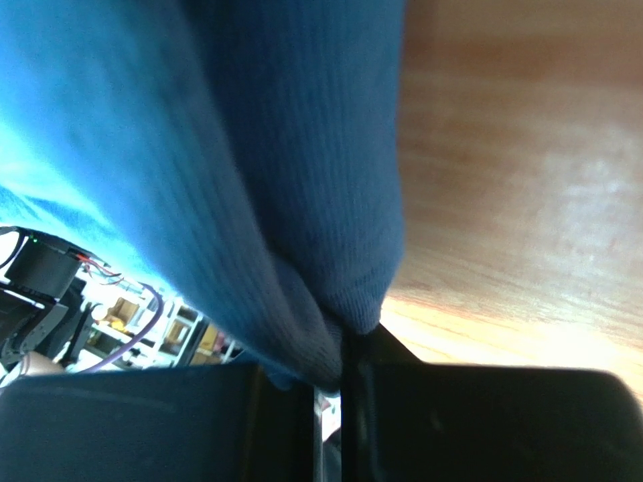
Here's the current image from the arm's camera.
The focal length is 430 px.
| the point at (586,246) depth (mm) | 62 |
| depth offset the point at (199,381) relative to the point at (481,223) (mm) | -35 |
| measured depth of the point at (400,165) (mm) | 62 |
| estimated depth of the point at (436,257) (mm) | 91 |
